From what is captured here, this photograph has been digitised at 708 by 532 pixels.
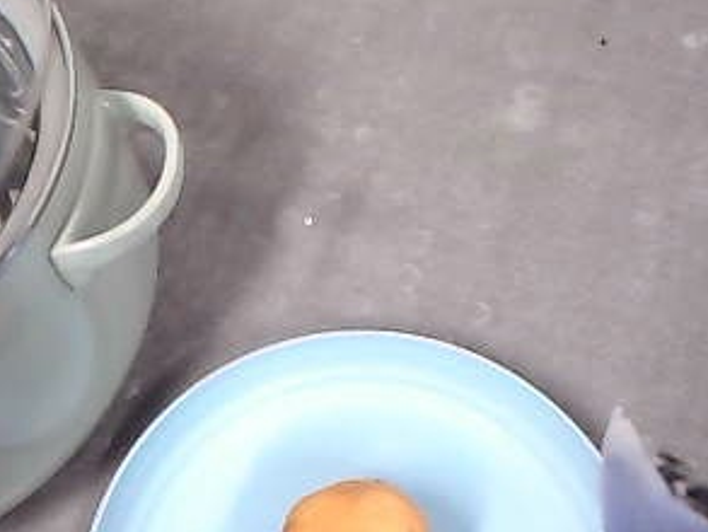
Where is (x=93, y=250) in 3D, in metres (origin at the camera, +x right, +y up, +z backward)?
(-0.086, 0.005, -0.355)

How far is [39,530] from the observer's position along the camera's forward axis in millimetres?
430

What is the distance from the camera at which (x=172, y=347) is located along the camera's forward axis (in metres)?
0.47

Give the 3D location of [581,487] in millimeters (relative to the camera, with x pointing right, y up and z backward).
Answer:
(82, -81, -410)

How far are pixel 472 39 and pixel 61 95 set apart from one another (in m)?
0.24

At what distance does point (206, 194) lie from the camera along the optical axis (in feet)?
1.68

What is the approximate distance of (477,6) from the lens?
0.56 metres

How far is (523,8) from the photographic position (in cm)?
55.2

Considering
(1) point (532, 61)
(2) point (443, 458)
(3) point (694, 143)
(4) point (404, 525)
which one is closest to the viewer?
(4) point (404, 525)

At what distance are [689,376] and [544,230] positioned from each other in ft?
0.28

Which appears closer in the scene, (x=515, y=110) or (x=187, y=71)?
(x=515, y=110)

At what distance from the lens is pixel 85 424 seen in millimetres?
412

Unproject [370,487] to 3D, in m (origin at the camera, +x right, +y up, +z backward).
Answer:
(0.006, -0.077, -0.380)

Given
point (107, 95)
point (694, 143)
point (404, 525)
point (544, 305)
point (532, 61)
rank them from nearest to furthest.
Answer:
point (404, 525)
point (107, 95)
point (544, 305)
point (694, 143)
point (532, 61)

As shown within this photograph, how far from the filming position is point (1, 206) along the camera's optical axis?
348 mm

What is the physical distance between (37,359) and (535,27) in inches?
11.92

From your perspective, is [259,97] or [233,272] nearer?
[233,272]

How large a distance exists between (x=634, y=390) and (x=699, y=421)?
2.6 centimetres

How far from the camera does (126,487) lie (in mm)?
414

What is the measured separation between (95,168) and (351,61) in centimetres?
20.3

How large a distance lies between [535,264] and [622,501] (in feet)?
1.14

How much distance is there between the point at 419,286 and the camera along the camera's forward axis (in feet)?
1.56

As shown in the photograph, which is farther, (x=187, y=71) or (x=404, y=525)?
(x=187, y=71)
